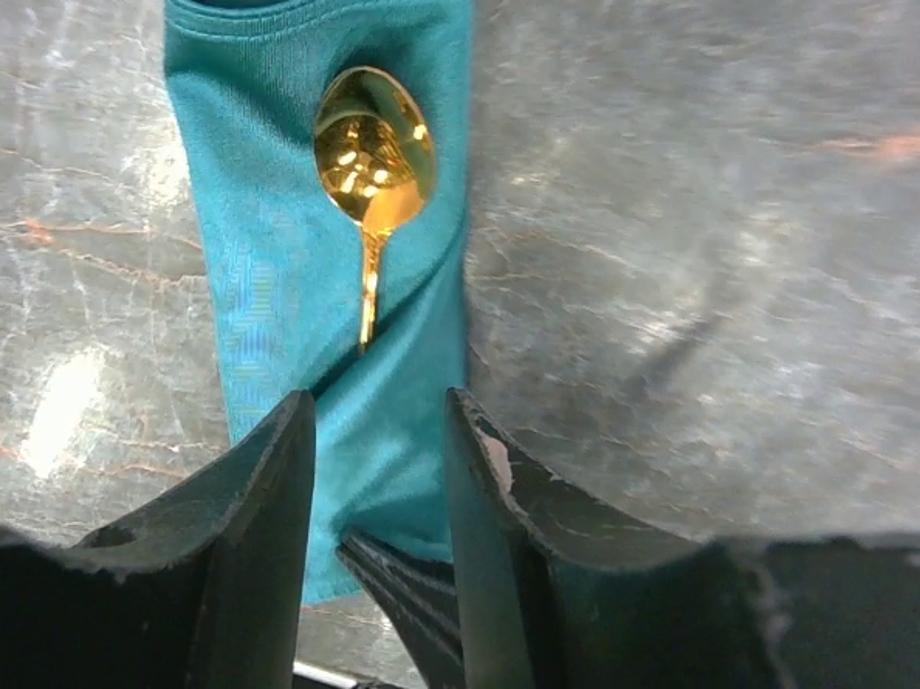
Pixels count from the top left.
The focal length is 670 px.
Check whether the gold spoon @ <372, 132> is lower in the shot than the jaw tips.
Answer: no
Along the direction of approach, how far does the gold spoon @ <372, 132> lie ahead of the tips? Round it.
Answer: 7 cm
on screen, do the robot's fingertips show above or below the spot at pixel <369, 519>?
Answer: above
